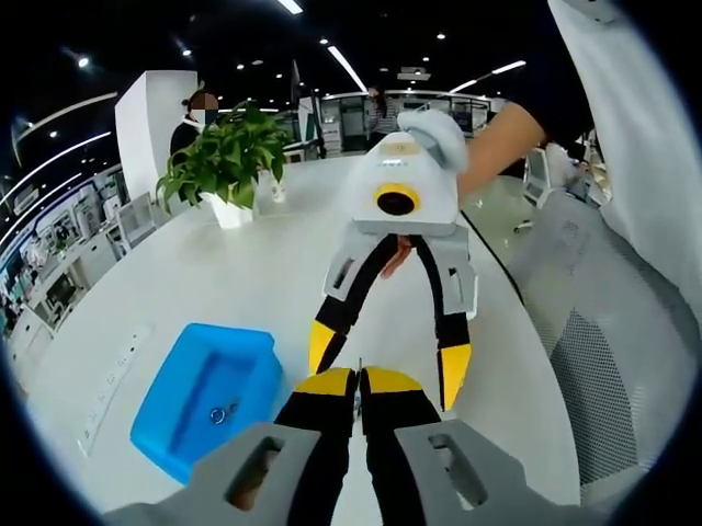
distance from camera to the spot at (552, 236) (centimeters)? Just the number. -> 24.1
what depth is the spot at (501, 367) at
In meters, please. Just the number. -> 0.191
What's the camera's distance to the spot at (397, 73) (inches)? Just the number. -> 156.8
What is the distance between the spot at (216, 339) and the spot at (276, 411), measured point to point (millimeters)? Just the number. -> 104
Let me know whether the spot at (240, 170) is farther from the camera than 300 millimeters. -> yes
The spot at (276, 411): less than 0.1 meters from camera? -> no
